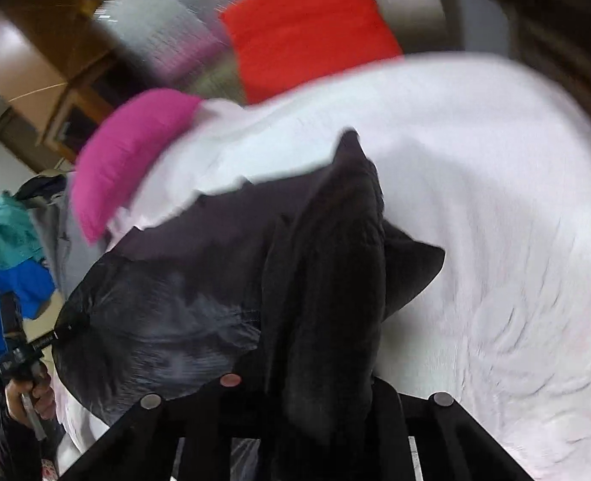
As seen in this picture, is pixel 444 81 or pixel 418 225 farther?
pixel 444 81

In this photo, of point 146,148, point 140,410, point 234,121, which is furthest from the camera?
point 234,121

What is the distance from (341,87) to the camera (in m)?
0.401

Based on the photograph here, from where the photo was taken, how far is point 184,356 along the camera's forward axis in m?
0.229

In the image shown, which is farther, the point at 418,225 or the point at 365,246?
the point at 418,225

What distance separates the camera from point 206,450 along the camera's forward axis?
4.6 centimetres

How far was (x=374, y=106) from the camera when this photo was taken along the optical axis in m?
0.336

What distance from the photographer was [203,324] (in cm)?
23.4

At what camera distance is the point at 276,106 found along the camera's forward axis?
1.532 ft

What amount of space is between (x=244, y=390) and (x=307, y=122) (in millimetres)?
389

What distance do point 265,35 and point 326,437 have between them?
67.7 cm

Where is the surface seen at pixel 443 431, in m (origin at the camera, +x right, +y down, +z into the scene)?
(0.041, 0.051, 0.049)

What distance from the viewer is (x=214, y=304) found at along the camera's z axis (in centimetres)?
22.9

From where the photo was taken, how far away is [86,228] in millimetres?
426

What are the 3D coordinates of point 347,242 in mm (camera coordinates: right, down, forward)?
(20, 1, 101)

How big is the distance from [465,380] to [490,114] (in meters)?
0.304

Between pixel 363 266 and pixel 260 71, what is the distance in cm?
57.5

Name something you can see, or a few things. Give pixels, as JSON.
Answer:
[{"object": "wooden cabinet", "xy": [53, 87]}]
